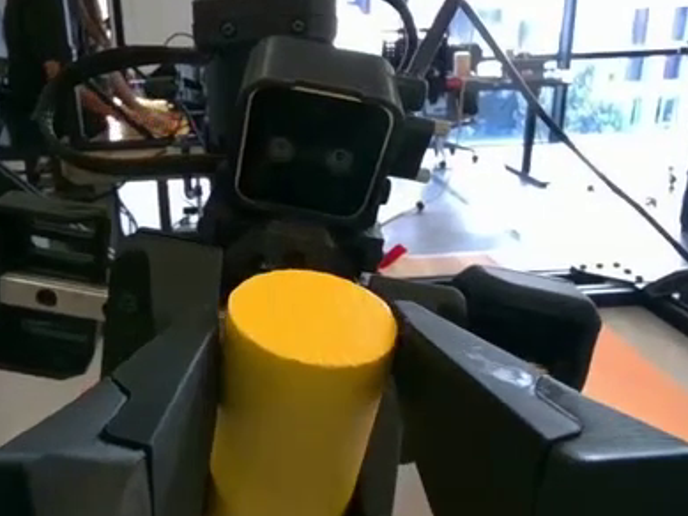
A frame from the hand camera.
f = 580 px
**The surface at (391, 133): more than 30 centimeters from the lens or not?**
No.

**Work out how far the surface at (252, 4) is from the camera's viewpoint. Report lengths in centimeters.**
21 centimeters.

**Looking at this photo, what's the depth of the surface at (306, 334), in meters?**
0.09 meters.

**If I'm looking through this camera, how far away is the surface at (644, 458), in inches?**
2 inches.

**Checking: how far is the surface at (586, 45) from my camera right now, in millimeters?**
4195 millimeters.

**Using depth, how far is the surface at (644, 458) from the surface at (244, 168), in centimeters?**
14 centimeters.

